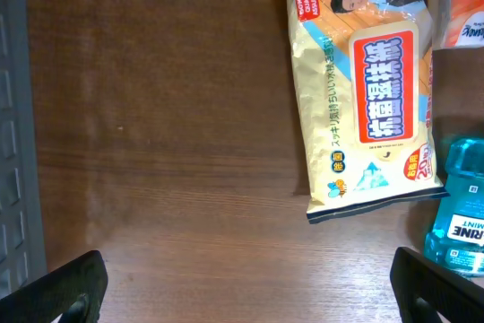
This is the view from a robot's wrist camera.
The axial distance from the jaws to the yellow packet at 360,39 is 179mm.
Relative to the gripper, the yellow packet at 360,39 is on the right.
